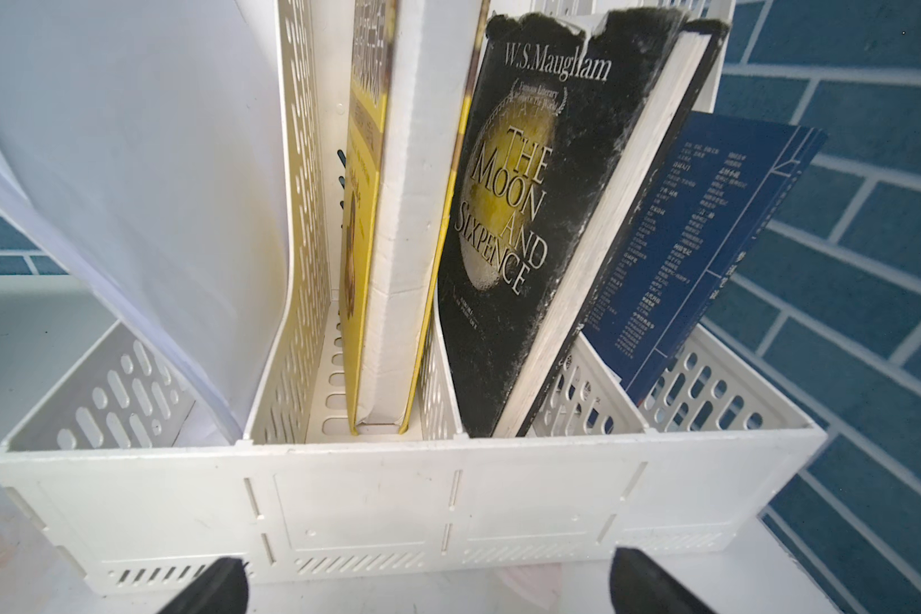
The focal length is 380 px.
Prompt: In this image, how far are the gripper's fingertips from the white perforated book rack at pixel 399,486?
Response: 6.0 cm

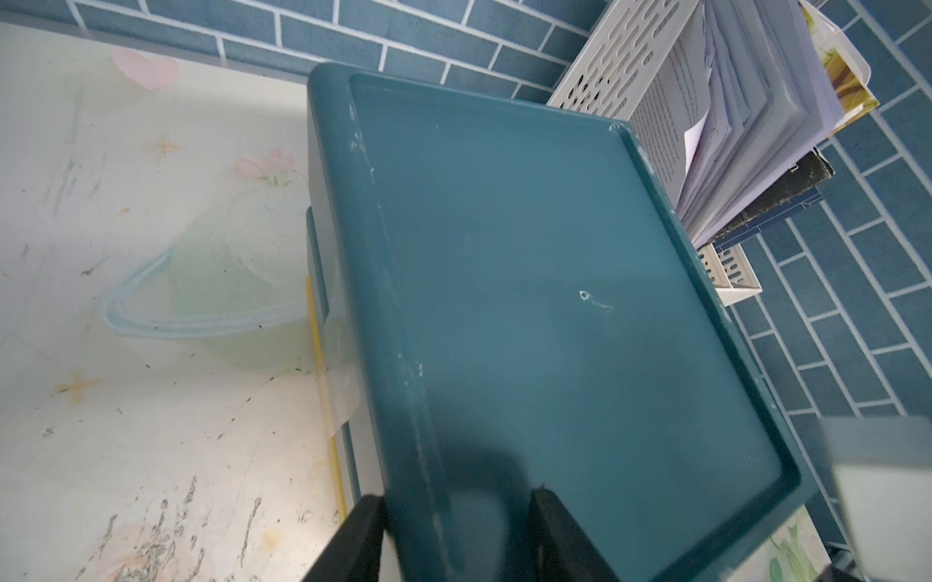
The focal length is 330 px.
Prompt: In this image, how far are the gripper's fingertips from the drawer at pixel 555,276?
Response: 8.4 cm

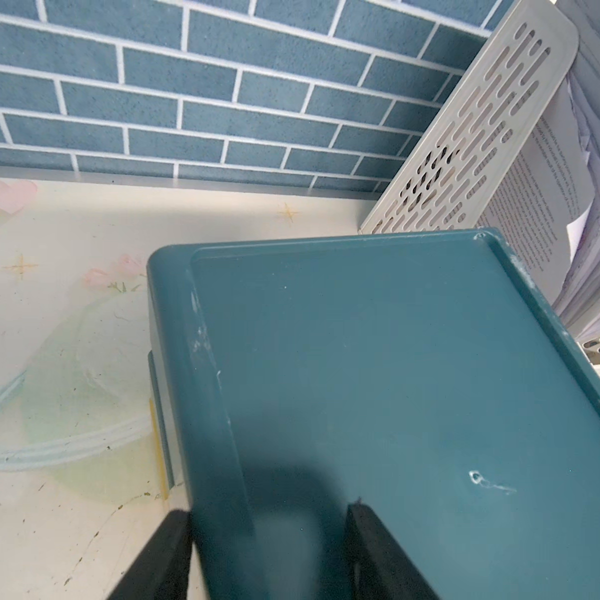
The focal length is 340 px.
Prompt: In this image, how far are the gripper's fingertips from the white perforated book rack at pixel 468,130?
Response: 38.0 cm

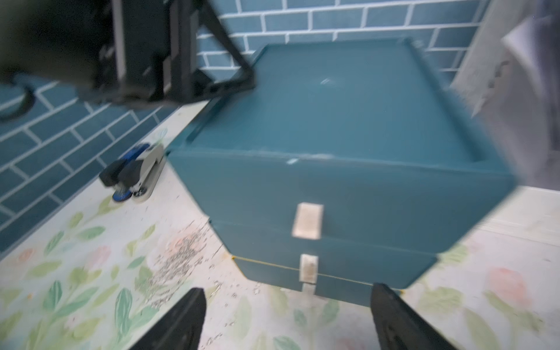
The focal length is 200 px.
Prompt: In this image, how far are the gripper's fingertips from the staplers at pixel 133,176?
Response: 42.6 cm

